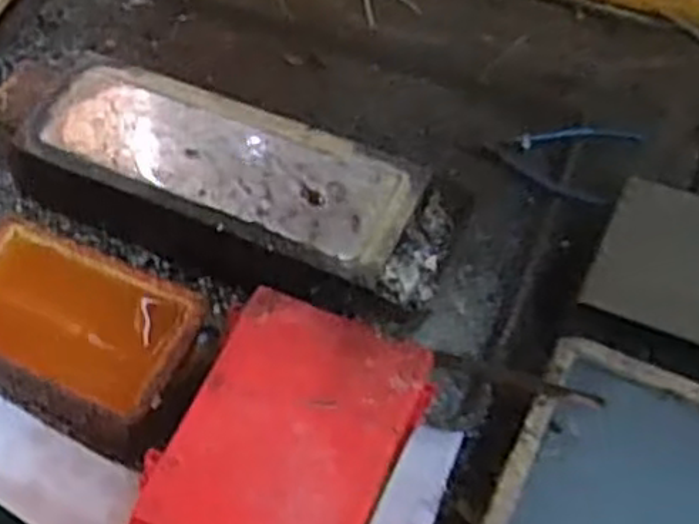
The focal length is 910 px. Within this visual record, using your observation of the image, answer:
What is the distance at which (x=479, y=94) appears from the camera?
1.00 m

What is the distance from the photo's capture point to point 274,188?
0.79 m

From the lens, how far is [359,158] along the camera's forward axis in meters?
0.83

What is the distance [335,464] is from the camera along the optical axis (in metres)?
0.61

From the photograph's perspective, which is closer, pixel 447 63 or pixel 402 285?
pixel 402 285

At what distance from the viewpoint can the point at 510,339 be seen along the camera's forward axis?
2.683 ft

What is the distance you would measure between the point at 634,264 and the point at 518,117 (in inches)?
8.33

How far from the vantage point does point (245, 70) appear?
996mm

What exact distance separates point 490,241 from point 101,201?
1.166ft

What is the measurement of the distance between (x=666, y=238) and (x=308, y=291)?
0.953 ft

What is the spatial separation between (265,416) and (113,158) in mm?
299

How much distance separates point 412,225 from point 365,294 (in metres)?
0.08

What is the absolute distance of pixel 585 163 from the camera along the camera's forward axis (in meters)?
0.97

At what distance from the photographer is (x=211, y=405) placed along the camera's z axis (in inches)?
24.11

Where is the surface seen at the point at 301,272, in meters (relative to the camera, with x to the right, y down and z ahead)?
(-0.043, 0.009, 0.750)

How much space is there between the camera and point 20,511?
61.9cm

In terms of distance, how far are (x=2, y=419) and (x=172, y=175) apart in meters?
0.25

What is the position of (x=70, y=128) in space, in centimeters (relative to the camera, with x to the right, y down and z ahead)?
(-25.0, -12.3, 79.7)

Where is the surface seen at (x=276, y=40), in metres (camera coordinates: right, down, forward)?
(-0.086, -0.242, 1.032)
